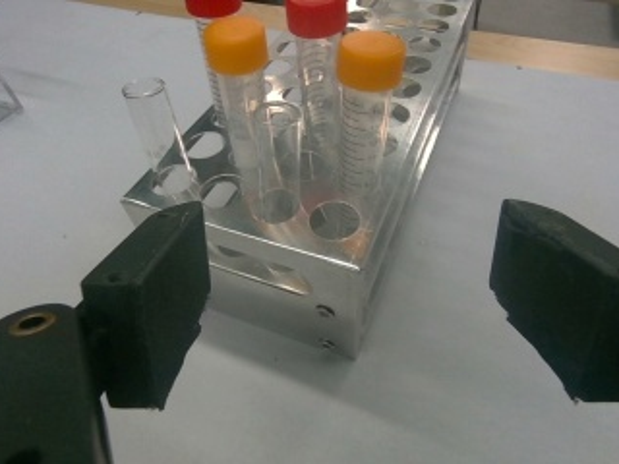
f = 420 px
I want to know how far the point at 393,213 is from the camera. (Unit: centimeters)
18.8
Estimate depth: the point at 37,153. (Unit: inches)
12.3
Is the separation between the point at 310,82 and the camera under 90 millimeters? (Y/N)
N
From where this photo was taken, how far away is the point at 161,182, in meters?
0.174
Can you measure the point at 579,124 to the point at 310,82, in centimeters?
23.9
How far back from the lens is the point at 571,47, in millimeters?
402
